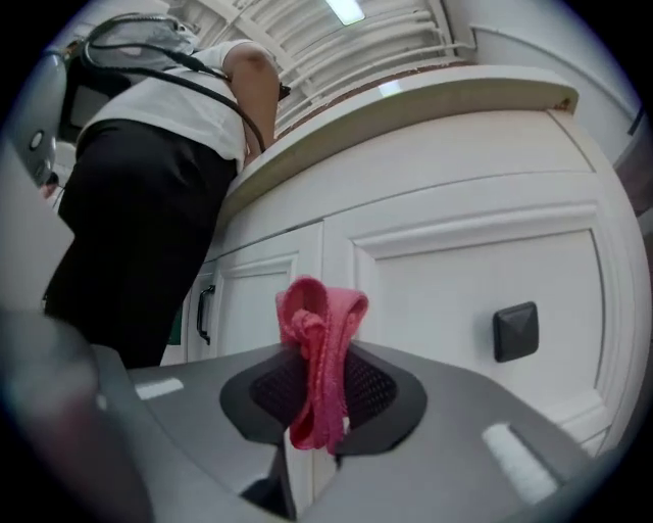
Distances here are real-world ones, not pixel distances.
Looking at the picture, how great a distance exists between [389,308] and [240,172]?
33.0 centimetres

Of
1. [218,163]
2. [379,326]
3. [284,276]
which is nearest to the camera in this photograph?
[379,326]

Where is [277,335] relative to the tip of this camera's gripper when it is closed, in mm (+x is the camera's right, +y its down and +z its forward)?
(-49, 29, 50)

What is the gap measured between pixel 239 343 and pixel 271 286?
11.4 cm

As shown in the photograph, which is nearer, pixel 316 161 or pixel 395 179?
pixel 395 179

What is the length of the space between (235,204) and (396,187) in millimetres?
296

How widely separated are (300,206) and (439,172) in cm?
14.9

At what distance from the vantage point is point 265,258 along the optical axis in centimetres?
19.5

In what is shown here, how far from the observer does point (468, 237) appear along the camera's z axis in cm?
8.1

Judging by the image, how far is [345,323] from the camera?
8.7 cm

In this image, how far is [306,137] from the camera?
15.4 centimetres

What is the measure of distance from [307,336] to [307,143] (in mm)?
204

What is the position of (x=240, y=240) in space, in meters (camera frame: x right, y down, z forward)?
(-0.158, -0.038, 0.256)

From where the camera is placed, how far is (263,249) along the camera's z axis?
0.203m

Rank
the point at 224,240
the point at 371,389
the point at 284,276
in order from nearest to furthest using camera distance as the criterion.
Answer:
the point at 371,389 < the point at 284,276 < the point at 224,240

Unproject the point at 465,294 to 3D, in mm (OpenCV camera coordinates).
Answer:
(88, 21, 78)

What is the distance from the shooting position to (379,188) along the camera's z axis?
12.7cm

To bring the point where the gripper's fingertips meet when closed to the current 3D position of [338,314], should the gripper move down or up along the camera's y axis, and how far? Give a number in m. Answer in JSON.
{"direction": "up", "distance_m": 0.022}

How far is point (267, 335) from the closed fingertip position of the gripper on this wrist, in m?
0.093

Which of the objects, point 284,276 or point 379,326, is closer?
point 379,326

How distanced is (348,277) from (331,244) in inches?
1.41

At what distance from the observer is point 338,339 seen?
0.081 m

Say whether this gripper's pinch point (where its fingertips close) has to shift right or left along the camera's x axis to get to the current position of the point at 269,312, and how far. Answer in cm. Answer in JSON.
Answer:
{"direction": "left", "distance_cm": 6.2}

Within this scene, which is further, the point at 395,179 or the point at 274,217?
the point at 274,217

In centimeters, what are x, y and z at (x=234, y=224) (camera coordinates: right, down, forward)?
(-19.9, -7.9, 29.3)

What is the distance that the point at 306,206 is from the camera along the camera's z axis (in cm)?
17.5

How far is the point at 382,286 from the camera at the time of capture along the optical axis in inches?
4.30
